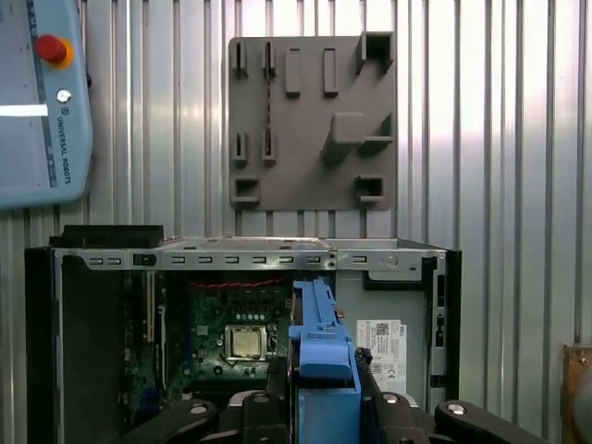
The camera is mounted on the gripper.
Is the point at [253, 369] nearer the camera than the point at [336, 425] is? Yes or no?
No.
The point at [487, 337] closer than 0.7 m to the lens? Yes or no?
Yes.
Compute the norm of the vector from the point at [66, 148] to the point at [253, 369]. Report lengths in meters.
Approximately 0.349 m.
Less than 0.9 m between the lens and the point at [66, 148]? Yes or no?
Yes.
